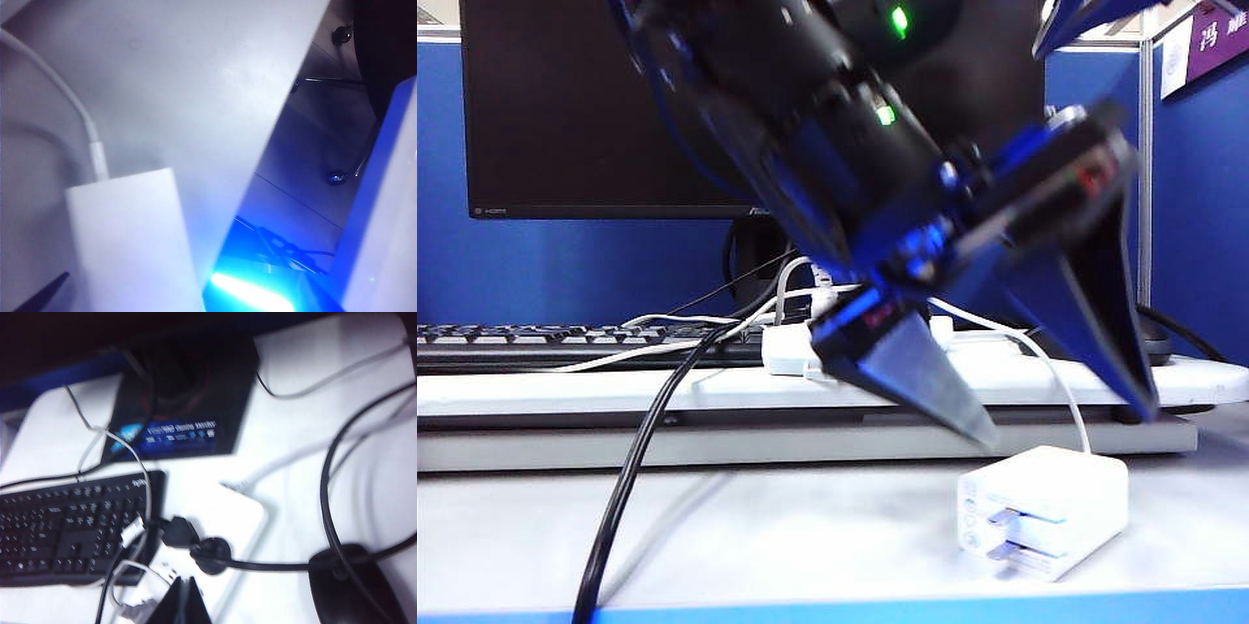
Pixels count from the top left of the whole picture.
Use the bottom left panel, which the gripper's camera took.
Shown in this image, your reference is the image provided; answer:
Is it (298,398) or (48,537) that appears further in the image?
(48,537)

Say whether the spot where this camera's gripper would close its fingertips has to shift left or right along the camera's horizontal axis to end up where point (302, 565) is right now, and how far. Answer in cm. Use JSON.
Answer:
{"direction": "right", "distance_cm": 7.8}

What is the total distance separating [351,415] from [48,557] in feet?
1.42

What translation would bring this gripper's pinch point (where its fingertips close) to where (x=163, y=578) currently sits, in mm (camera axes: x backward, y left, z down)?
(-217, 42, 81)

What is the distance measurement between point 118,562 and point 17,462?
15.39 inches

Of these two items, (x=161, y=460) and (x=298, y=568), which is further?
(x=161, y=460)

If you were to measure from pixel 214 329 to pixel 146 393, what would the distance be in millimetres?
152

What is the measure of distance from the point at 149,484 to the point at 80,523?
0.381ft

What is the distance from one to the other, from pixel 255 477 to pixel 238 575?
0.11 metres

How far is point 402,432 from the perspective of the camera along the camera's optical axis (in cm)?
30.4

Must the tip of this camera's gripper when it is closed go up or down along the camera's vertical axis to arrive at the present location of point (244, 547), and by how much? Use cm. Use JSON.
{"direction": "down", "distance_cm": 4.3}

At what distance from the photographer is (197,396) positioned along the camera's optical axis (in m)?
0.44

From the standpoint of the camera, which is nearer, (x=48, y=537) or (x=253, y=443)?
(x=253, y=443)

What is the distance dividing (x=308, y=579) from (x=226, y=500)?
4.37 inches

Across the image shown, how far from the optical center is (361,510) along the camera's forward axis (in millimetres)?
289

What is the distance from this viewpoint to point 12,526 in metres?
0.48

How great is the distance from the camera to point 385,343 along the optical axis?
0.36 metres

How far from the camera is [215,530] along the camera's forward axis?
0.31 meters

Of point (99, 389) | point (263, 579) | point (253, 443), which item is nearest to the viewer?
point (263, 579)

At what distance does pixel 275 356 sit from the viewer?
42.7 cm

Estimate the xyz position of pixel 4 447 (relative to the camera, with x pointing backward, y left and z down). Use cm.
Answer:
(-66.6, 46.5, -4.4)

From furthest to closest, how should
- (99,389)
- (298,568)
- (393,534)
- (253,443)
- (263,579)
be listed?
(99,389), (253,443), (263,579), (393,534), (298,568)

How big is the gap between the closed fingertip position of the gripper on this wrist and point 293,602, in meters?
0.22

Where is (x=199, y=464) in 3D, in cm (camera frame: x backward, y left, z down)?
(-39.9, 1.7, -0.4)

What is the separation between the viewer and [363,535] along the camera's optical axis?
0.28 metres

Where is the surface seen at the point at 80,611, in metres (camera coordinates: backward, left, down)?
(-0.377, 0.168, 0.184)

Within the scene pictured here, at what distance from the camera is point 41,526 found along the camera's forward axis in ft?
1.47
